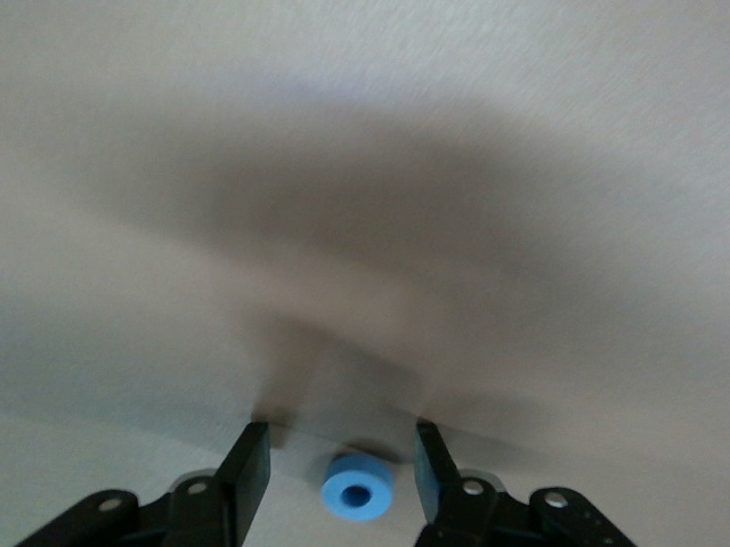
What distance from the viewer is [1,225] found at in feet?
0.421

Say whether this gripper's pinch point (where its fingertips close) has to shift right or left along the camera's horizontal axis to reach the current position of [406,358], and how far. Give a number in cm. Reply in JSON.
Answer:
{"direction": "right", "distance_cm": 2.2}

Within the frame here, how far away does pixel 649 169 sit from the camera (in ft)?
0.377

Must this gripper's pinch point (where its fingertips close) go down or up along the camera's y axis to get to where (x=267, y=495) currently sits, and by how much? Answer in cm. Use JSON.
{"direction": "down", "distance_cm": 2.1}

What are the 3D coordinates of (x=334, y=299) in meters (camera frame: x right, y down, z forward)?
(-0.010, 0.006, 0.134)

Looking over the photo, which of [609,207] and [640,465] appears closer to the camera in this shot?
[609,207]

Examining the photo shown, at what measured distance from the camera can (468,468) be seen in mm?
159

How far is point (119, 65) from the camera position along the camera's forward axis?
110 millimetres

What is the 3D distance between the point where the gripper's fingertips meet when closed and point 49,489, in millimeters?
117

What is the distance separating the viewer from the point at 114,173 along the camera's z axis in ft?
0.397

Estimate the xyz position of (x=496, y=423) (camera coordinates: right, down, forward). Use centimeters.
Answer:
(4.4, 5.0, 15.0)

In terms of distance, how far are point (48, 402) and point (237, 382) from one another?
0.230 ft

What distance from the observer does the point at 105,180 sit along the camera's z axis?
122 millimetres

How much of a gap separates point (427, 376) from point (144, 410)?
0.326 ft

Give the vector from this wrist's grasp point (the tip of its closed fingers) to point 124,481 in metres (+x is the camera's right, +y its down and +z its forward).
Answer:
(-0.084, 0.016, 0.004)

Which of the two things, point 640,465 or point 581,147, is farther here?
point 640,465

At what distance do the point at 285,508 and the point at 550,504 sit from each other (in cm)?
10.8

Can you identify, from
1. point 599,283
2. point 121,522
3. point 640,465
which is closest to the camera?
point 121,522

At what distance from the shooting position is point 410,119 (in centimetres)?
11.3

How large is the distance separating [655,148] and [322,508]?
0.164m

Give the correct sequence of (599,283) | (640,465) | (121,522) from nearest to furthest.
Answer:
1. (121,522)
2. (599,283)
3. (640,465)

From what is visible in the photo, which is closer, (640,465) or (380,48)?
(380,48)

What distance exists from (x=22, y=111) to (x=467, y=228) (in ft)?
0.402

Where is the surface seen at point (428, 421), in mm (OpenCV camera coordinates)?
(20, 49, 151)

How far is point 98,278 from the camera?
0.441ft

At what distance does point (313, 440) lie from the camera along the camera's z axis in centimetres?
15.6

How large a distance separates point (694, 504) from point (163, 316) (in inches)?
7.84
